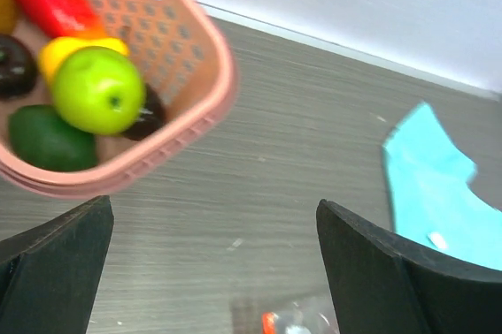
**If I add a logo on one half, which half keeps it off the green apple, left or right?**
right

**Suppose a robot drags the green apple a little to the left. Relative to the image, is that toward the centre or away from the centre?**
away from the centre

